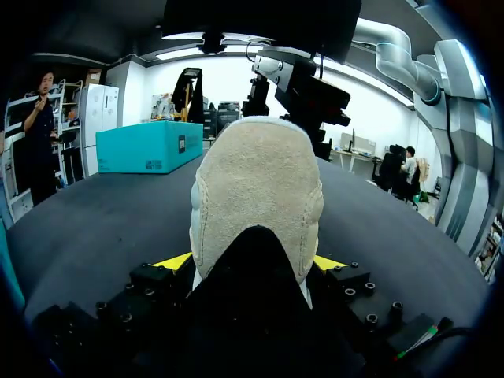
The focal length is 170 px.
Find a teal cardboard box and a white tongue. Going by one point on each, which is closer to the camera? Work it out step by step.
Teal cardboard box: pixel (153, 147), depth ≈ 36.7 cm
White tongue: pixel (257, 173), depth ≈ 7.3 cm
Comparison: 7.3 < 36.7
Answer: white tongue
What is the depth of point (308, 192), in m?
0.07
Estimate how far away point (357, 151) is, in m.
2.88
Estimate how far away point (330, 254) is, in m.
0.16
